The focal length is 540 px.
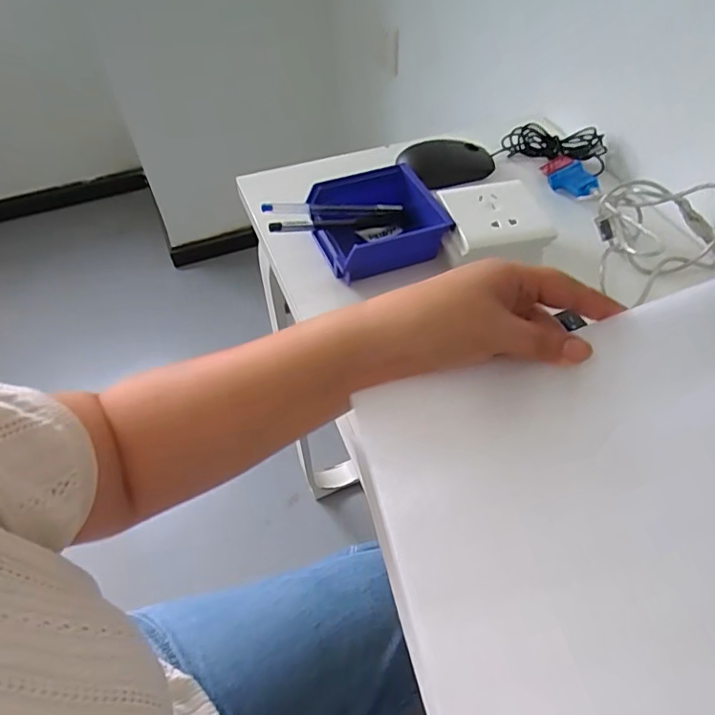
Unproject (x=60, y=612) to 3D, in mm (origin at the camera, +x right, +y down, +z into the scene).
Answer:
(-136, 116, 245)

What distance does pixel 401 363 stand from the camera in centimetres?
30.3

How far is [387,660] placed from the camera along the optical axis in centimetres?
51.1

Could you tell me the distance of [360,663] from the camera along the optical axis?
49.9 centimetres

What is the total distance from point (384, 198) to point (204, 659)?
0.453 metres

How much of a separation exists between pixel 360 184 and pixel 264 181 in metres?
0.153

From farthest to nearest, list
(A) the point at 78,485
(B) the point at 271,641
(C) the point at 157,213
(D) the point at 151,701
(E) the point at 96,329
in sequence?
(E) the point at 96,329 > (C) the point at 157,213 > (B) the point at 271,641 > (A) the point at 78,485 > (D) the point at 151,701

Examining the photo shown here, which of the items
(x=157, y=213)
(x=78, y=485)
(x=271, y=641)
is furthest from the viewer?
(x=157, y=213)

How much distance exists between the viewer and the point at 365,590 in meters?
0.533

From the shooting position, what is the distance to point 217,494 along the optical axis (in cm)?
109.2

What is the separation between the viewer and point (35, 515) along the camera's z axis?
0.267 m

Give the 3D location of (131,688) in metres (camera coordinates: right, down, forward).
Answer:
(-0.103, 0.151, 0.245)

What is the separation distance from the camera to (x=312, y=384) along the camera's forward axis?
1.033 ft

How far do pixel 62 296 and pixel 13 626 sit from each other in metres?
1.748

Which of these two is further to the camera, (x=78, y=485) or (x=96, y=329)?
(x=96, y=329)

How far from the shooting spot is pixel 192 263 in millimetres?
1547

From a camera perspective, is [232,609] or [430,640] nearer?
[430,640]

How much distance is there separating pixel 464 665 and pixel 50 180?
5.536 ft

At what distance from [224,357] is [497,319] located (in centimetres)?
16.4

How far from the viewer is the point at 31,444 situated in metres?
0.269

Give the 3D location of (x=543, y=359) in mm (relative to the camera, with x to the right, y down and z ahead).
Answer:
(104, 1, 301)

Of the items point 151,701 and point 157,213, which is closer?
point 151,701

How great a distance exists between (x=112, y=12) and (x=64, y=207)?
1.059 metres
